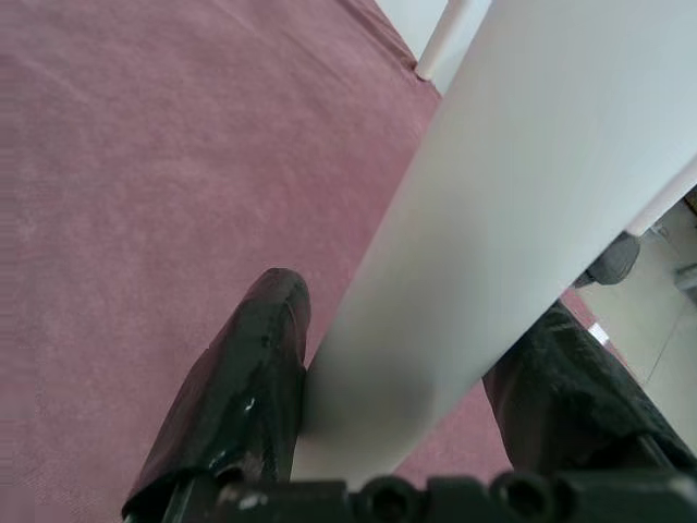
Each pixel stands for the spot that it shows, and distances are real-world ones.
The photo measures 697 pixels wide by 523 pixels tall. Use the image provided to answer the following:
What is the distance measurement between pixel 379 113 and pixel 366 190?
0.484 ft

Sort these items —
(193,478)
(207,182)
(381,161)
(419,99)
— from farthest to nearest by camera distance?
(419,99), (381,161), (207,182), (193,478)

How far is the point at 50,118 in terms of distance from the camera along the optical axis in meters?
0.223

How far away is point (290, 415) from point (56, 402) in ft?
0.456

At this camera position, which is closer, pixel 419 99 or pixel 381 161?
pixel 381 161

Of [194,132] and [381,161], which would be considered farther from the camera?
[381,161]

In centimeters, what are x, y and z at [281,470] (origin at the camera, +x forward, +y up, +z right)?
(6.8, -3.3, -1.0)

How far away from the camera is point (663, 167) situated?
0.061 m

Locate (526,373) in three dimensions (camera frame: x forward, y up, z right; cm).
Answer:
(6.7, -1.8, 2.7)

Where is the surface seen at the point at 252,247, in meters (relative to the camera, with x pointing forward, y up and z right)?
(0.266, 0.005, -0.058)

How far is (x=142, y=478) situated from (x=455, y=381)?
0.049m

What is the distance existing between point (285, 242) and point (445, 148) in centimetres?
22.9

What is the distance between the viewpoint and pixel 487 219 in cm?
6.1

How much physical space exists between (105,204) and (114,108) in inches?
2.74

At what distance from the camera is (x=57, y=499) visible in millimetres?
151

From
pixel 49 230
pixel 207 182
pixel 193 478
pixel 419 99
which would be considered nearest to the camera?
pixel 193 478

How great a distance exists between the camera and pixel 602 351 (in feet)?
0.217

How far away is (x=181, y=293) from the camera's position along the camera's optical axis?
0.723ft

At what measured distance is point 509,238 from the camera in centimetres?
6.1

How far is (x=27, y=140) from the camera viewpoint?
209mm

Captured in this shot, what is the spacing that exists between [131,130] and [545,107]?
9.82 inches

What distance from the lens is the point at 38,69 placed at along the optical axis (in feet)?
0.763

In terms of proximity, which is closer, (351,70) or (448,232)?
(448,232)
